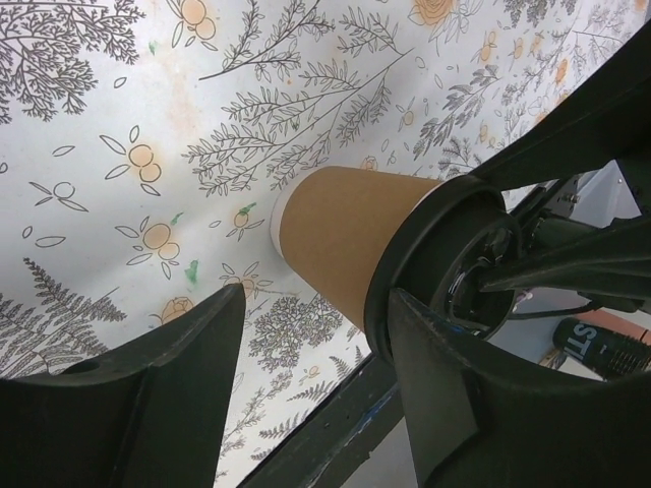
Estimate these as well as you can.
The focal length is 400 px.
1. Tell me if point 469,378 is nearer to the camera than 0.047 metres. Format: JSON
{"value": false}
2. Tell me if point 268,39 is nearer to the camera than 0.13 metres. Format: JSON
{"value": false}
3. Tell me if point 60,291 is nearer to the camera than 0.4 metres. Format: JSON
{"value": true}
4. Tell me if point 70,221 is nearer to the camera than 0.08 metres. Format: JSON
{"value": false}
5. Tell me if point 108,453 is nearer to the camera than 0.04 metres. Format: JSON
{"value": false}
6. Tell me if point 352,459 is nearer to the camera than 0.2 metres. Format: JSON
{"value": false}
